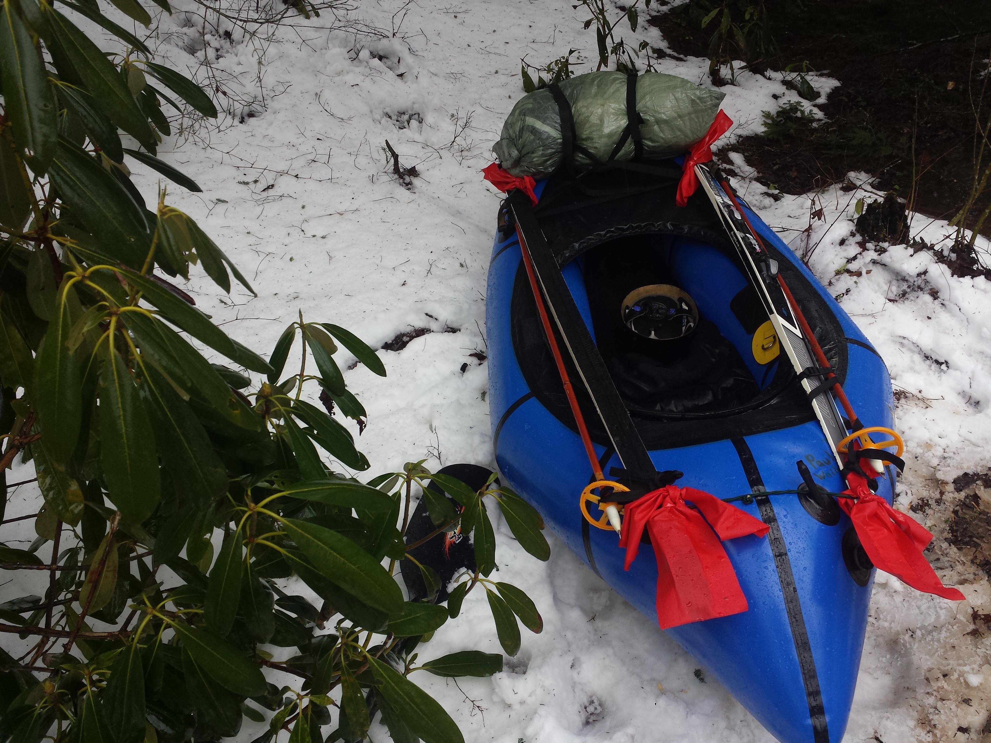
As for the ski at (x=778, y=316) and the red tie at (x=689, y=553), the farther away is the ski.
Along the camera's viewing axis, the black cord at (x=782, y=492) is 1.30 m out.
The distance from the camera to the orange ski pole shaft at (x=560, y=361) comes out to 1.63 m.
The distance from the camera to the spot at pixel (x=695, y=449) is 1.41 m.
